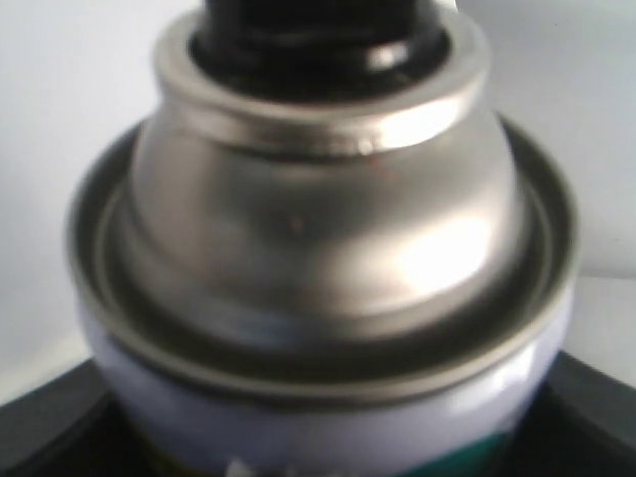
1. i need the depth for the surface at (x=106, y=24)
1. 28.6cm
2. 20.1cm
2. 20.1cm
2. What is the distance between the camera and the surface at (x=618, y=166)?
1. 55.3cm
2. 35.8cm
1. 55.3cm
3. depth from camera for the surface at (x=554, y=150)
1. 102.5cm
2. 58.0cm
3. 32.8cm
2. 58.0cm
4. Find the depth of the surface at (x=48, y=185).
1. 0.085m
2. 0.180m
2. 0.180m
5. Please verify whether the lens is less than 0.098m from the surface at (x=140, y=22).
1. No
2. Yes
1. No
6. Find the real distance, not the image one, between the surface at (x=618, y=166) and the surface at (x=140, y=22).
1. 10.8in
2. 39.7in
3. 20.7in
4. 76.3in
3. 20.7in
